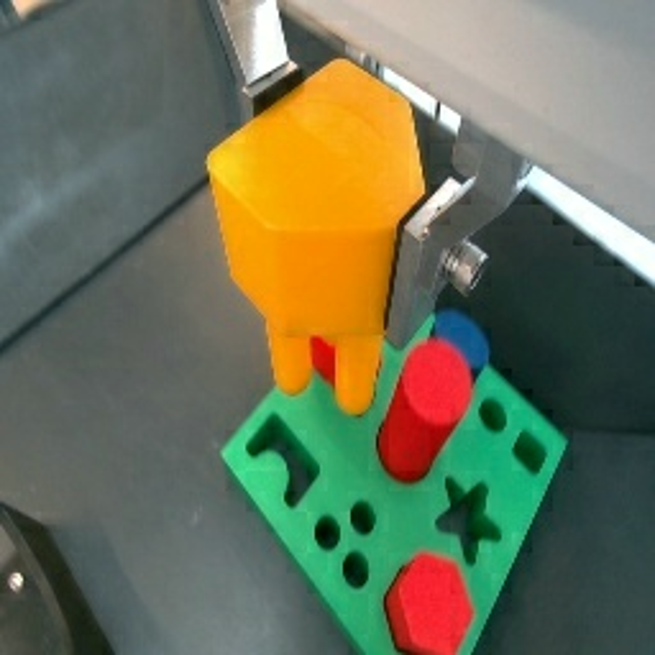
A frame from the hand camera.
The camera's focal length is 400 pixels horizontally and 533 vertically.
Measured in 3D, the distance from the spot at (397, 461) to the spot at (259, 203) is 0.256 m.
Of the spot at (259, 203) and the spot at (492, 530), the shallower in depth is the spot at (259, 203).
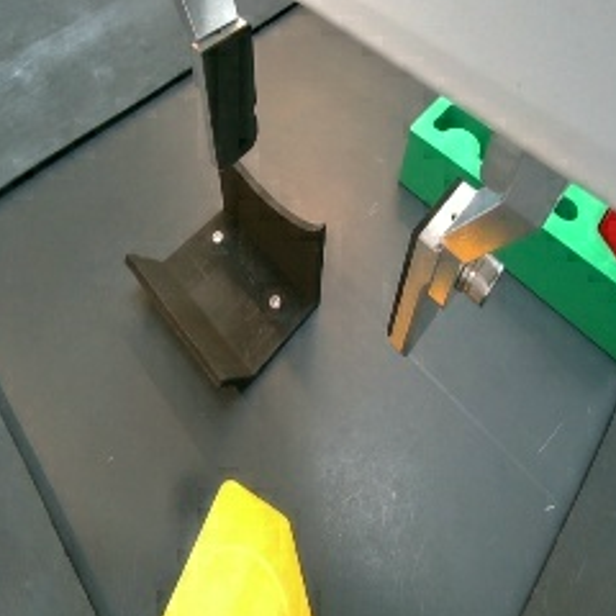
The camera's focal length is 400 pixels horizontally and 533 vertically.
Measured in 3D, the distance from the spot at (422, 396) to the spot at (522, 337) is 0.100 m.
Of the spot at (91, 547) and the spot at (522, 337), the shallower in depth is the spot at (91, 547).
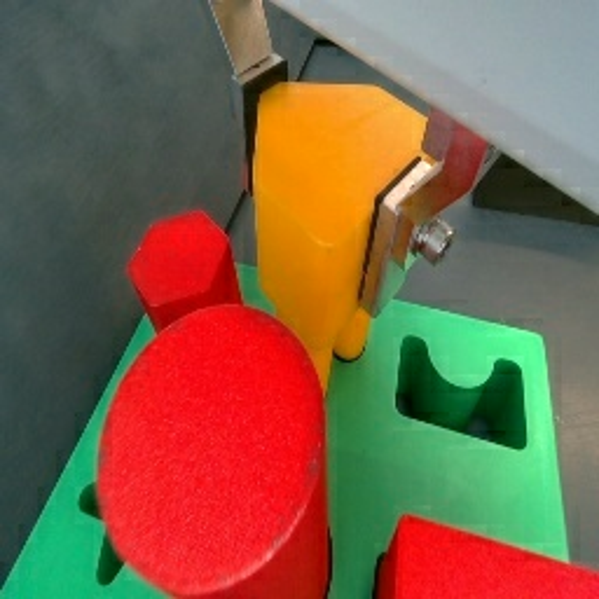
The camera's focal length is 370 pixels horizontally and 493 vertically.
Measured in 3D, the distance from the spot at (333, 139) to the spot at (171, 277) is 0.091 m.
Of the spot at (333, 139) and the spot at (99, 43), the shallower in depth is the spot at (333, 139).
